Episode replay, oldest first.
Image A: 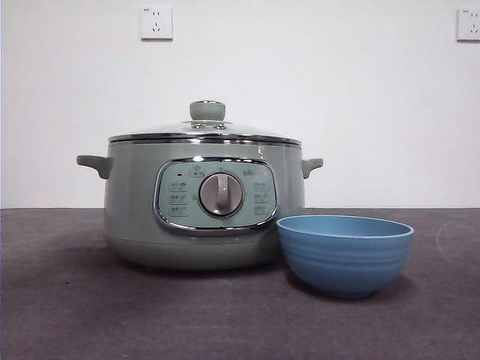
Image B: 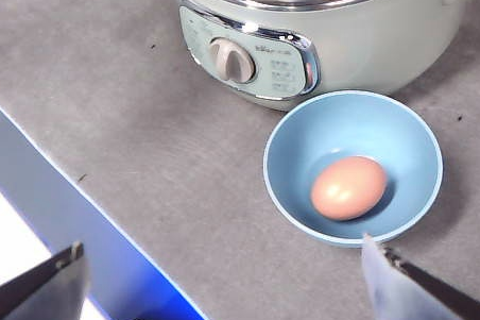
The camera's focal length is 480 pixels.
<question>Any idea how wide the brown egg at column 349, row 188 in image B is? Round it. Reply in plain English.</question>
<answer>6 cm wide.</answer>
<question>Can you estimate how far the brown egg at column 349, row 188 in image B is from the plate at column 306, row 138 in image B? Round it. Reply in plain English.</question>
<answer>About 6 cm, straight-line.</answer>
